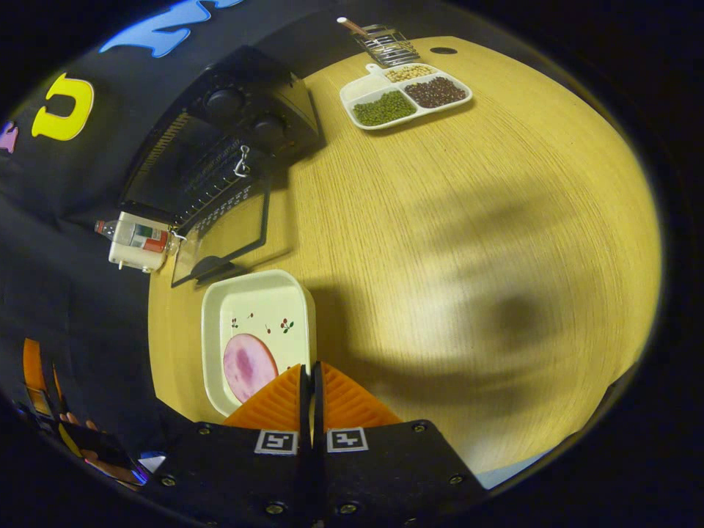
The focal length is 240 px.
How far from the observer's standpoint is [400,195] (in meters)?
0.20

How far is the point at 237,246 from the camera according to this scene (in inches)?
8.94

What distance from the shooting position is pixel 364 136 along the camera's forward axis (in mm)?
236

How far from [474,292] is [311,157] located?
0.25 metres

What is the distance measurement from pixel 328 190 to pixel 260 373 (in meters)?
0.21

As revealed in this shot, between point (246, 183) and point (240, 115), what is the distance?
100mm

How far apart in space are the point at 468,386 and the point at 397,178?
208mm

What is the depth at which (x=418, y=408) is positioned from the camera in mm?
149

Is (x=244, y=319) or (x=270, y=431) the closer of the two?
(x=270, y=431)

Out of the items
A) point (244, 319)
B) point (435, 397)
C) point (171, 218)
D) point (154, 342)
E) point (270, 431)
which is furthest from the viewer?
point (154, 342)

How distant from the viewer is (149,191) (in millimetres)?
293

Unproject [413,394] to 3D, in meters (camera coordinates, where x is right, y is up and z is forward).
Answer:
(0.054, -0.114, 0.155)

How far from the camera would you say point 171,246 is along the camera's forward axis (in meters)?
0.43

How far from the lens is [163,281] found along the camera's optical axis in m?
0.44

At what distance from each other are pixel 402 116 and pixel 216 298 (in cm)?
28.4

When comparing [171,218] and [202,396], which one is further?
[171,218]

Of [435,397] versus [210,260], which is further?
[210,260]

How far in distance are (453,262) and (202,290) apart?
35.5 centimetres

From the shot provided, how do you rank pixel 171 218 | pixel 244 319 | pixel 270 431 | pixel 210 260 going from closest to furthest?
pixel 270 431
pixel 244 319
pixel 210 260
pixel 171 218

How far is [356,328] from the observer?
0.634ft

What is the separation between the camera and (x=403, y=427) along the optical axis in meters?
0.07

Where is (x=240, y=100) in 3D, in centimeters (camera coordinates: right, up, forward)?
(-9.4, 18.1, 15.2)

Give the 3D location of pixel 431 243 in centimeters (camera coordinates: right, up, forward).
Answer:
(6.4, 1.8, 18.0)
